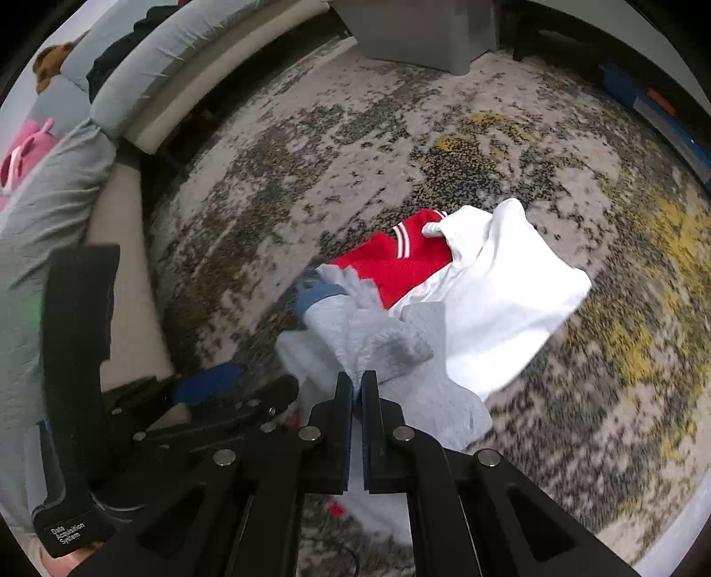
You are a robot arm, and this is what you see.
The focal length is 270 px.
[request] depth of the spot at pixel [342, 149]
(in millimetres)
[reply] 420 millimetres.
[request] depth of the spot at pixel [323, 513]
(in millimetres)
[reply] 299 millimetres.
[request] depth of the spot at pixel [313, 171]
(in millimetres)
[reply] 430 millimetres.
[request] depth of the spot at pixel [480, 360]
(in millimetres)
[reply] 241 millimetres.
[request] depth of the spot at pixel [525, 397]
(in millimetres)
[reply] 252 millimetres.
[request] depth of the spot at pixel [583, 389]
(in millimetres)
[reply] 225 millimetres.
